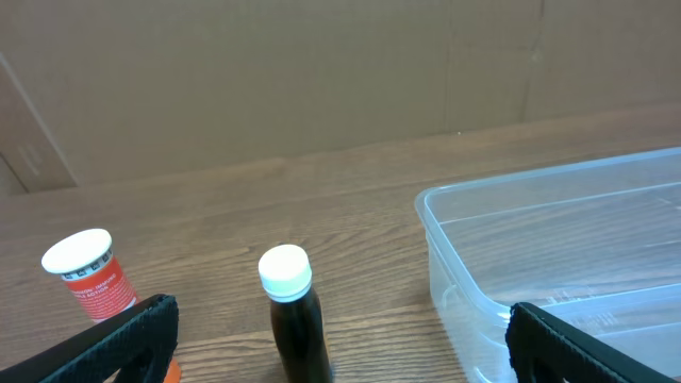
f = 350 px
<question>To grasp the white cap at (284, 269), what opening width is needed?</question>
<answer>1 inch</answer>
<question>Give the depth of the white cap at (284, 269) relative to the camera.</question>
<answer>7 inches</answer>
